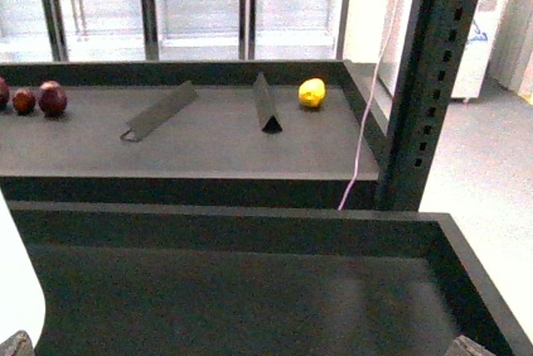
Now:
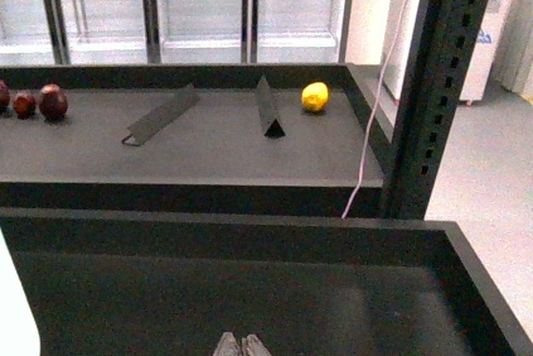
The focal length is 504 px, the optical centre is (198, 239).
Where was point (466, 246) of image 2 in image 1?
[459, 237]
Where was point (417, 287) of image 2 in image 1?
[411, 277]
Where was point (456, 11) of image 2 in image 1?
[448, 6]
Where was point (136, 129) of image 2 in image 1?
[135, 124]
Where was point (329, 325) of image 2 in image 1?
[325, 314]
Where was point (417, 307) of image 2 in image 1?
[412, 297]
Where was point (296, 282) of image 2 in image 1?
[293, 273]
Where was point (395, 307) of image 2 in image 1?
[389, 297]
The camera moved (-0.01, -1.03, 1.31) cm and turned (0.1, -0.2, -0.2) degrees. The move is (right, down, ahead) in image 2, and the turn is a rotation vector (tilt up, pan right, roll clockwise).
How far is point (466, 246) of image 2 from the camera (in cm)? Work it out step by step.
Match in image 1: (459, 237)
Lens distortion: small
Without the rotation = (459, 237) rotated by (-0.1, 0.2, 0.2) degrees = (461, 239)
Parallax in y = 239 − 246 = -7 px, too small to triangulate
Depth ≈ 69.6 cm
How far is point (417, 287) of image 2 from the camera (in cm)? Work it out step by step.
Match in image 1: (411, 277)
Lens distortion: small
Without the rotation = (411, 277) rotated by (-0.1, 0.2, 0.2) degrees = (413, 279)
Parallax in y = 279 − 287 = -8 px, too small to triangulate
Depth ≈ 72.2 cm
